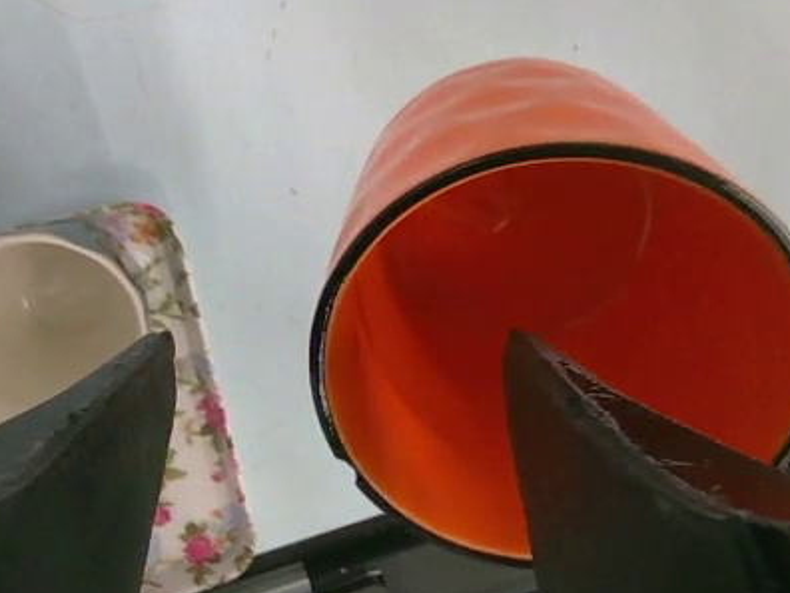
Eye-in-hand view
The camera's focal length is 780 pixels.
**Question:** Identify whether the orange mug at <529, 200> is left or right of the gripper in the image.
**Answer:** Going by the photo, right.

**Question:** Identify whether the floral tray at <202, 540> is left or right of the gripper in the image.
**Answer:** Going by the photo, left.

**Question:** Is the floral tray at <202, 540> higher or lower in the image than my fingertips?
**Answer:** The floral tray at <202, 540> is lower in the image.

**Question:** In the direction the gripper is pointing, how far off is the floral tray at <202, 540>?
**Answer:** Looks like 2.8 in.

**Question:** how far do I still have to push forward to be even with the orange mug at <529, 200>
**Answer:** Approximately 2.3 in.

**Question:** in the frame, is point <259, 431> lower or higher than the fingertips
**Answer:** In the frame, point <259, 431> appears lower than the fingertips.

